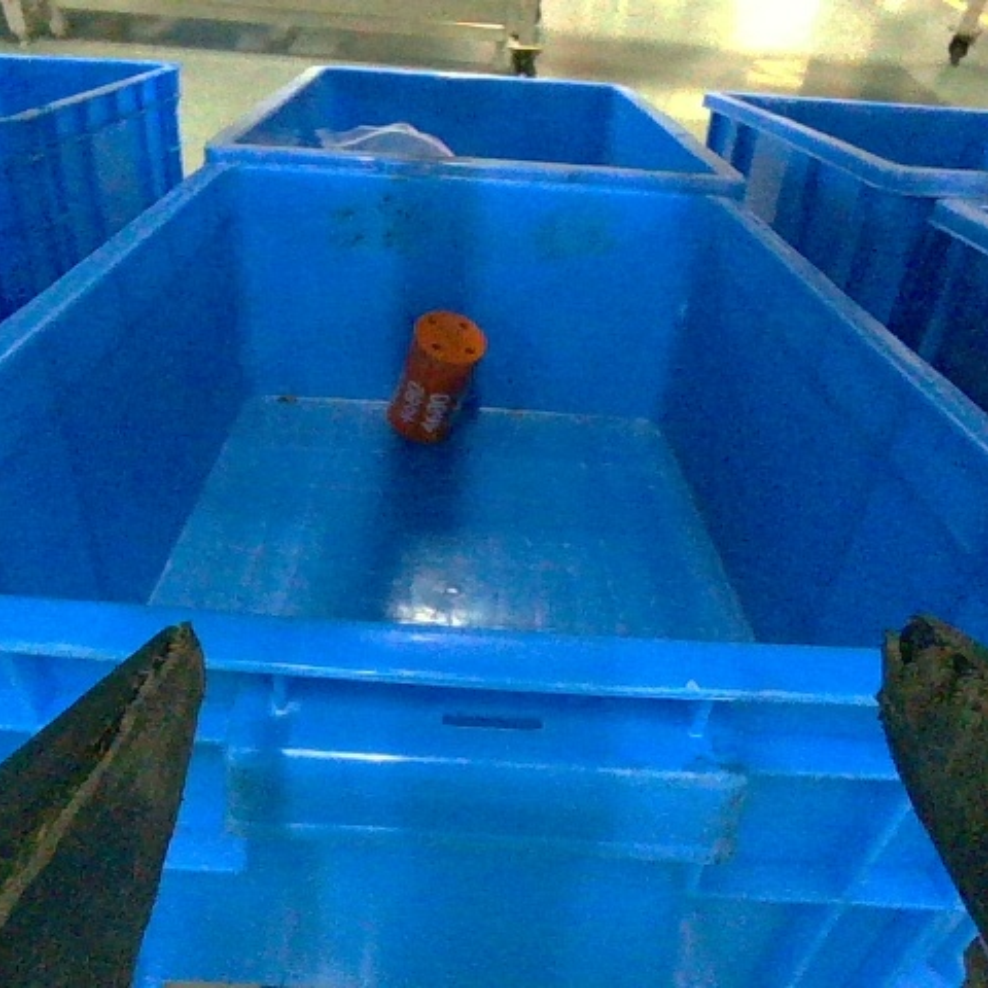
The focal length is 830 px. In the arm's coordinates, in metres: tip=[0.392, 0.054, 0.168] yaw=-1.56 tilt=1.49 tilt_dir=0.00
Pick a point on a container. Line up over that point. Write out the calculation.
Container: pixel (486, 663)
Spot straight below the gripper: (466, 928)
Gap right in the image ≈ 0.002 m
Gap up in the image ≈ 0.042 m
Image right, in the arm's axes = (cos(yaw), sin(yaw)) = (cos(-1.56), sin(-1.56)) = (0.011, -1.000)
Image up, in the arm's axes = (-sin(yaw), cos(yaw)) = (1.000, 0.011)
Move = gap right × image right + gap up × image up = 0.002 × (0.011, -1.000) + 0.042 × (1.000, 0.011) = (0.042, -0.002) m
Target = tip + move = (0.392, 0.054) + (0.042, -0.002) = (0.434, 0.052) m
Length of the move = √(0.042² + (-0.002)²) = 0.042 m
Lined up before the move (within 0.02 m)? 0.042 ≥ 0.02, so no
